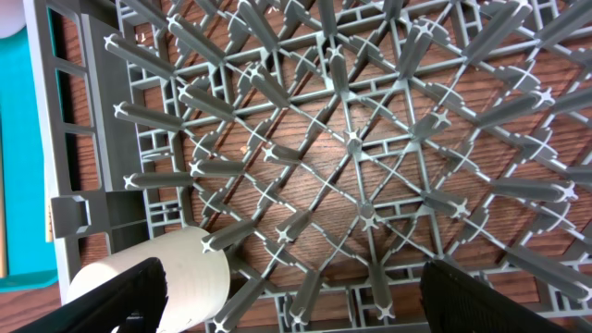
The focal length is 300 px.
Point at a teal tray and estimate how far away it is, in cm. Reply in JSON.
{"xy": [31, 253], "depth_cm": 33.8}
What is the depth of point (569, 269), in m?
0.169
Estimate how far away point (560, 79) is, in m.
0.238
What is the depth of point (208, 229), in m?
0.296
